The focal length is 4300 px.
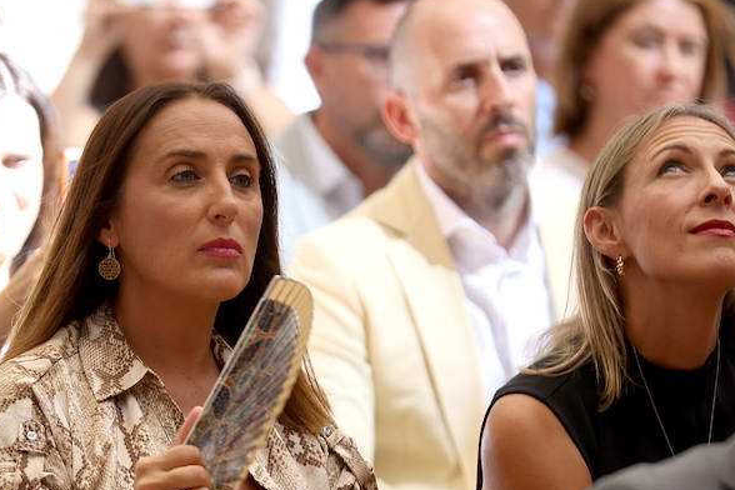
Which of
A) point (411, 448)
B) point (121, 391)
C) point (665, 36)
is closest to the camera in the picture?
point (121, 391)

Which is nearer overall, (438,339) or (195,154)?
(195,154)

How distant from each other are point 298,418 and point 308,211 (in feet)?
11.6

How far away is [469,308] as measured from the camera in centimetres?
786

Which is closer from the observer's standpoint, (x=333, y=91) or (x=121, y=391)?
(x=121, y=391)

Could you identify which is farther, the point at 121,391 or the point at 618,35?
the point at 618,35

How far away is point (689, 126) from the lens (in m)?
5.77

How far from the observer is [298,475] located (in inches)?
223

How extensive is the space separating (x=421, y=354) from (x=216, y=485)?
107 inches

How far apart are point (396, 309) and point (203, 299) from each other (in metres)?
1.94

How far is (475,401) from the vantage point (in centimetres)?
751

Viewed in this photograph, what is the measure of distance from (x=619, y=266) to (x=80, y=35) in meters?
5.66

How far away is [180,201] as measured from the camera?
222 inches

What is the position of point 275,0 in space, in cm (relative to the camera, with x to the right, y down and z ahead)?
(-32, -86, 1512)

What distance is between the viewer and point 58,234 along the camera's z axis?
5795mm

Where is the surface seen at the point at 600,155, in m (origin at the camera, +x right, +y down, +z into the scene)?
(0.32, -0.12, 5.90)

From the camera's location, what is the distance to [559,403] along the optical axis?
5.52m

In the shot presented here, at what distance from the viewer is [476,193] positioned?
26.7 feet

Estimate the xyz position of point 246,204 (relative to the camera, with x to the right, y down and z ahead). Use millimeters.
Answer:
(-159, -54, 5691)

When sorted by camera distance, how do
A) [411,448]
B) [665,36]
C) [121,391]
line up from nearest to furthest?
[121,391], [411,448], [665,36]

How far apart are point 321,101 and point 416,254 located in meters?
2.09

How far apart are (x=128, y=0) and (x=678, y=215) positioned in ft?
15.5

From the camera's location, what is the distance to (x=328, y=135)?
9758 millimetres
